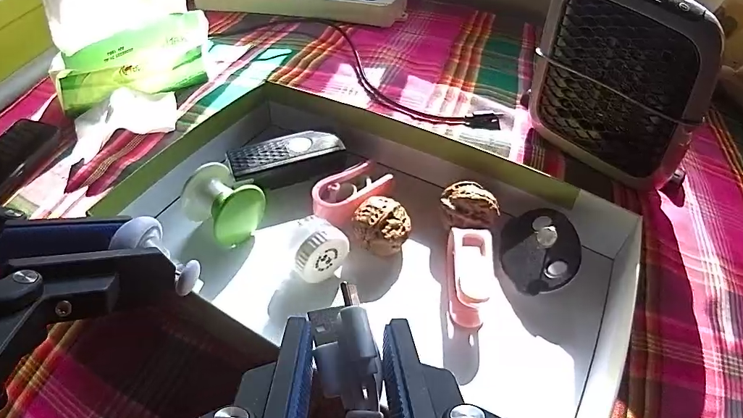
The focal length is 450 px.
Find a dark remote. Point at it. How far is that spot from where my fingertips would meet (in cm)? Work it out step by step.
Where the fingertips would meet: at (344, 342), depth ≈ 12.9 cm
Dark remote: at (299, 156), depth ≈ 24.1 cm
Forward = object depth - fingertip depth = 24.1 - 12.9 = 11.2 cm
Right of the fingertips ≈ -2.4 cm
Down from the fingertips ≈ -7.1 cm
Distance = √(forward² + right² + down²) = √(11.2² + (-2.4)² + (-7.1)²) = 13.5 cm
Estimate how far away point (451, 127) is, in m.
0.30
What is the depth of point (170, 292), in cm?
13.1
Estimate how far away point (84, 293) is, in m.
0.10
